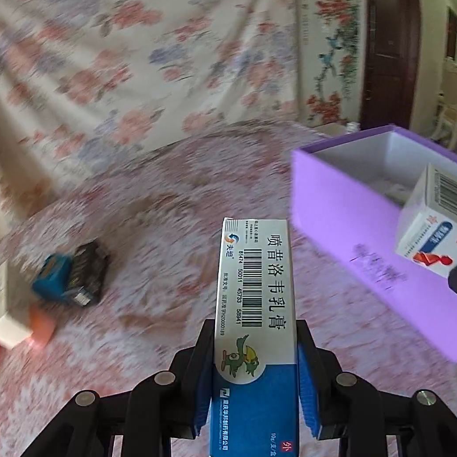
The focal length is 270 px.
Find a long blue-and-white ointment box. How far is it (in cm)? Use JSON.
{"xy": [254, 421], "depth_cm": 8.4}
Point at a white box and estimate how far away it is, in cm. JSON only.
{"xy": [450, 224], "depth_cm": 9.8}
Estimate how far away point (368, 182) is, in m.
0.439
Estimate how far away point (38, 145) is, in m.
0.544
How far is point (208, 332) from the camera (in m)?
0.104
